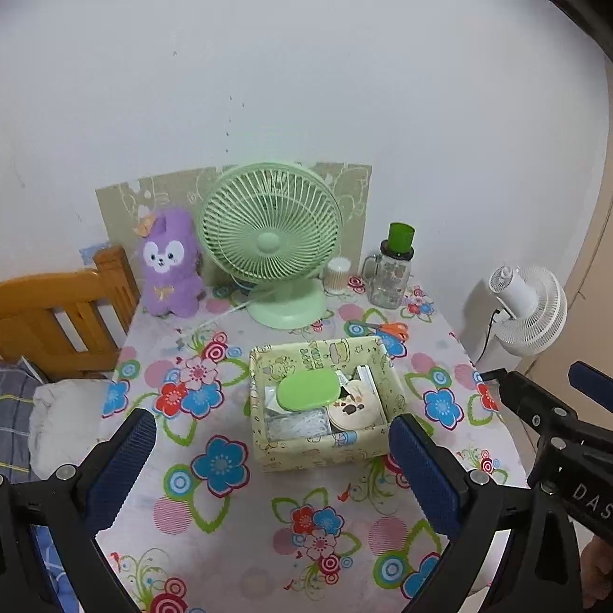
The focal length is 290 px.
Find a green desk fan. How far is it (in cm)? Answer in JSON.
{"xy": [270, 222], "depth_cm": 37.6}
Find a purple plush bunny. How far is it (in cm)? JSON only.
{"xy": [168, 252], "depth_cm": 54.1}
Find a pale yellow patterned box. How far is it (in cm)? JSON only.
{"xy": [270, 362], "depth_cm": 42.5}
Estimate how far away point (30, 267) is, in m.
0.57
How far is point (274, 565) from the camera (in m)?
0.27
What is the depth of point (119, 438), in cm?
8.5
